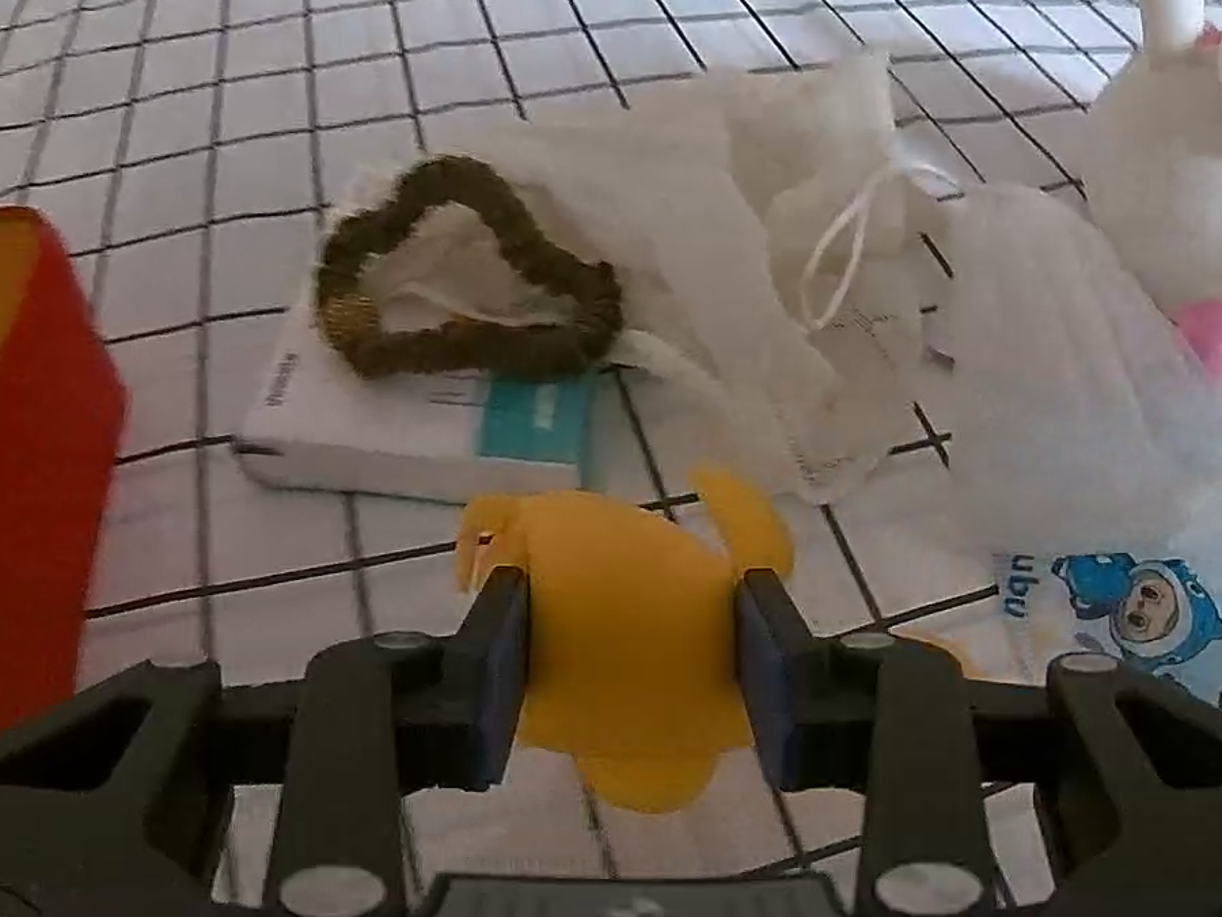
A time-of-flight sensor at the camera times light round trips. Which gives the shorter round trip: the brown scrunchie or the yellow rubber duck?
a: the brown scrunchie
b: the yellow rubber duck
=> b: the yellow rubber duck
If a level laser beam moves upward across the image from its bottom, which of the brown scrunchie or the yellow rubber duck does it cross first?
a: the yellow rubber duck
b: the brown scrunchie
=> a: the yellow rubber duck
